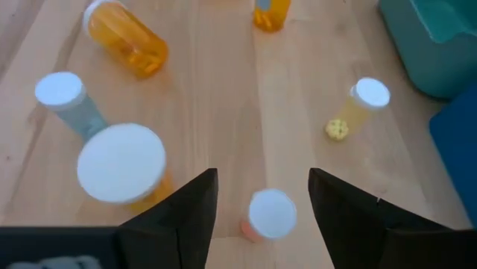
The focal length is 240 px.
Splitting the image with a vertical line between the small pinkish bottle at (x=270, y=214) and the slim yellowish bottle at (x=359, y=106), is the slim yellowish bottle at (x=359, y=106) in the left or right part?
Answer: Right.
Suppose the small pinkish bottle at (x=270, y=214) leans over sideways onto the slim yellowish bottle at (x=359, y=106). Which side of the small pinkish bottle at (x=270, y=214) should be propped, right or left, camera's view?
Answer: Right.
